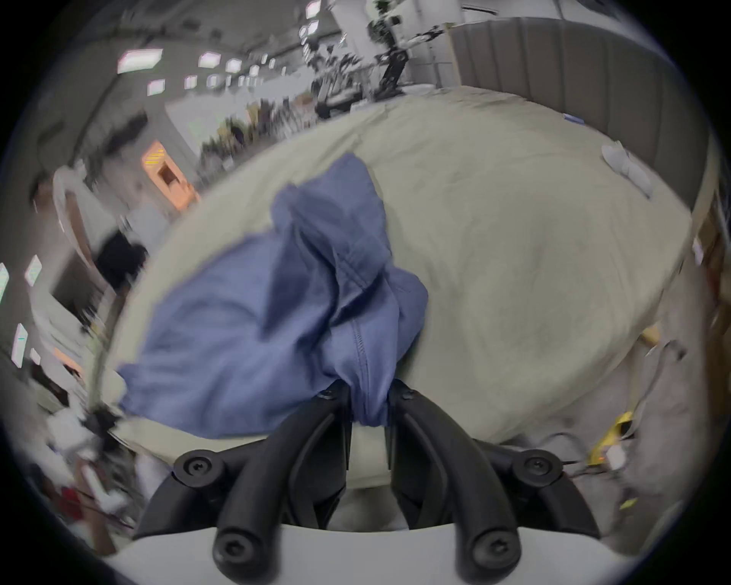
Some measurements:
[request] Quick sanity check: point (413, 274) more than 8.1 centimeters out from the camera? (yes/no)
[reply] Yes.
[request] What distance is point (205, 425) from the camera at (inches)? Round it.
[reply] It's about 4 inches away.
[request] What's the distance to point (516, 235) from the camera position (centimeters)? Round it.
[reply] Roughly 17 centimeters.
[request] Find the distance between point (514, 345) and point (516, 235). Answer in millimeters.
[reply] Looks like 107 millimeters.
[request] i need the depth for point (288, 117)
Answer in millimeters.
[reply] Approximately 5016 millimeters.
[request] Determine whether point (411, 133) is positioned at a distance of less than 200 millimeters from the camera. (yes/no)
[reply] No.
